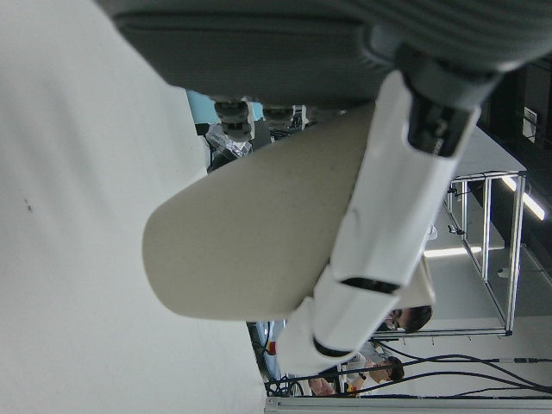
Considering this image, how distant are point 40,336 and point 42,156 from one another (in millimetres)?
129

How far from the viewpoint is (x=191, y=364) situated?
490 mm

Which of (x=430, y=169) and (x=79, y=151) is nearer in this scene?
(x=430, y=169)

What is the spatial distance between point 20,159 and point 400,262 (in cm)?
27.1

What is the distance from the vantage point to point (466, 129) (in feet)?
0.302

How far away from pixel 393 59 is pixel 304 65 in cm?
2.2

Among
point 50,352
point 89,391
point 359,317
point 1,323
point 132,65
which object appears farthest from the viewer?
point 132,65

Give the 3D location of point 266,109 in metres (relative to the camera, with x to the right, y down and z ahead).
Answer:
(-0.005, -0.043, 0.176)

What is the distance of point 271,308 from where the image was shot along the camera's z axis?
134mm

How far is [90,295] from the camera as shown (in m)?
0.328

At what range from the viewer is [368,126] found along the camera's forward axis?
0.124 meters

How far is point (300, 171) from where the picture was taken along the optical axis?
129mm

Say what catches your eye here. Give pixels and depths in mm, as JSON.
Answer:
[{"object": "desk", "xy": [70, 259], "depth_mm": 310}, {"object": "beige paper cup", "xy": [249, 242], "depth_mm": 130}]

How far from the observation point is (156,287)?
0.475 ft

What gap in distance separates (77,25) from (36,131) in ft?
0.375

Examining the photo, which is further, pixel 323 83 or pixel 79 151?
pixel 79 151

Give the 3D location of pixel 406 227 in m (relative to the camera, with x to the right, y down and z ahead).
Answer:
(0.033, 0.006, 0.101)

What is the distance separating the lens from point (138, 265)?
0.397 m
